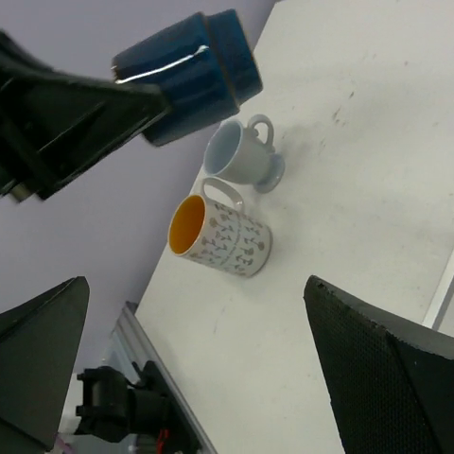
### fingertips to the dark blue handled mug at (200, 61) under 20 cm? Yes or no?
yes

